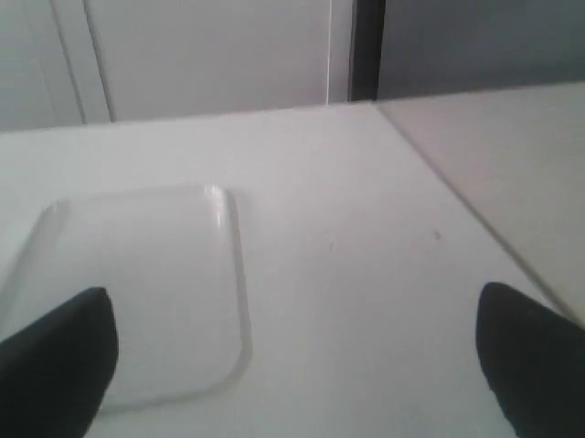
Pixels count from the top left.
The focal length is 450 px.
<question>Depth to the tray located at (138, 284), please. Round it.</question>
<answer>around 0.40 m</answer>
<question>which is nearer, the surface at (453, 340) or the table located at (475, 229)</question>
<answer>the surface at (453, 340)</answer>
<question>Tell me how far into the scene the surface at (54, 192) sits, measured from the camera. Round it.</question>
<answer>around 0.53 m</answer>
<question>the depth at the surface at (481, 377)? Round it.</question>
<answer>around 0.31 m</answer>
